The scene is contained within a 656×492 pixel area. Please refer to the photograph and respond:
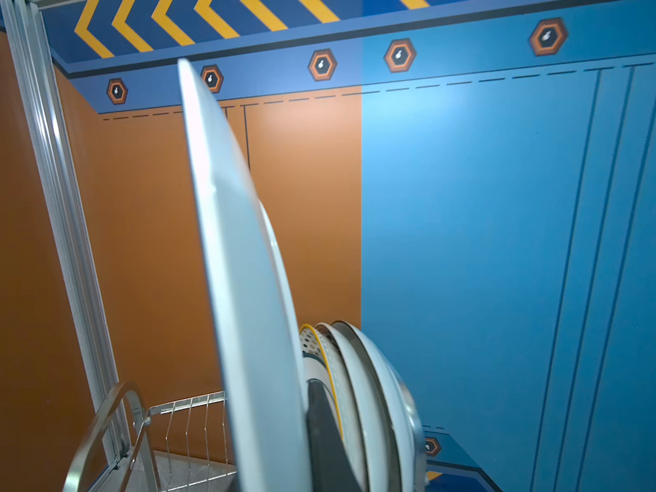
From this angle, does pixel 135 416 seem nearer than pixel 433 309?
Yes

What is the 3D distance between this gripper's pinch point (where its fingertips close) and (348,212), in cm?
41.9

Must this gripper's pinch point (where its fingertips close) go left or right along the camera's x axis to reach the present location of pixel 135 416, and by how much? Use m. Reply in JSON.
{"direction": "left", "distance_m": 0.243}

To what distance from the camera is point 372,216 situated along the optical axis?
497 mm

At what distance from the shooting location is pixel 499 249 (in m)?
0.49

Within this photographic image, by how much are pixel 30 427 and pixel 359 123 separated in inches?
32.27

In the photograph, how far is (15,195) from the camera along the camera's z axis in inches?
17.81

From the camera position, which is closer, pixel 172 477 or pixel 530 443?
pixel 530 443

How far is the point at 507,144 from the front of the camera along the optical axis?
0.45m

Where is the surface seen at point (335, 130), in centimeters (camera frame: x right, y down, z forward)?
(1.0, -18.4, 46.8)

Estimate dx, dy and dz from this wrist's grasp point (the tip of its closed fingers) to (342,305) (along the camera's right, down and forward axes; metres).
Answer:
(0.037, 0.058, 0.447)

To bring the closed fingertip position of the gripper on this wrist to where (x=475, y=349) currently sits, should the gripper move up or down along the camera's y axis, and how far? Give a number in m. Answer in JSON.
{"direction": "down", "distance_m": 0.127}

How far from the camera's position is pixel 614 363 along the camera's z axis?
20.33 inches

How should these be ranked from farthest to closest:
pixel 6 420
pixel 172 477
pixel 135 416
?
pixel 172 477
pixel 6 420
pixel 135 416

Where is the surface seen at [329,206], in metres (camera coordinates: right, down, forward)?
(0.000, -0.067, 0.500)

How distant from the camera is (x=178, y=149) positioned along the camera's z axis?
0.50 meters

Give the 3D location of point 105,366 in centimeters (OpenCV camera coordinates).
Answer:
(-54.6, 27.6, 62.9)

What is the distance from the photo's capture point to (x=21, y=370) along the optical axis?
0.47m

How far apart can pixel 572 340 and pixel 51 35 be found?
108.3cm

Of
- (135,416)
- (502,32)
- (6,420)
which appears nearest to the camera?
(135,416)

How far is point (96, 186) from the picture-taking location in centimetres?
53.7

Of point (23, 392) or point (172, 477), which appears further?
point (172, 477)

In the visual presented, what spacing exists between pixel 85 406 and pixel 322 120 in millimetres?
799

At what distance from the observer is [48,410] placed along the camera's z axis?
52.0 cm

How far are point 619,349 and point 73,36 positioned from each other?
1098 millimetres

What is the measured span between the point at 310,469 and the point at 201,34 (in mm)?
590

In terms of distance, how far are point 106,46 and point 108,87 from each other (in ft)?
0.22
